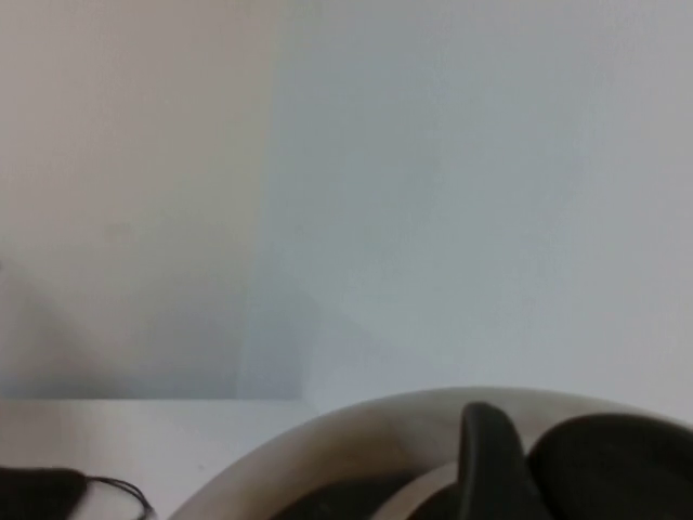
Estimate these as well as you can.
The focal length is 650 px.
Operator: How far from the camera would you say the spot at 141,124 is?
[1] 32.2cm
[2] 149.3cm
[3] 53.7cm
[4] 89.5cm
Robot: 4
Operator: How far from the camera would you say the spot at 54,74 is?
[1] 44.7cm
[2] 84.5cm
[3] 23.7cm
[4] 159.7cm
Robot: 2
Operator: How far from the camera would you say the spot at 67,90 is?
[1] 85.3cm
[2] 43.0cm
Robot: 1
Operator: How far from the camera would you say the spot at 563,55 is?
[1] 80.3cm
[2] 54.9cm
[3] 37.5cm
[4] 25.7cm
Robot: 2
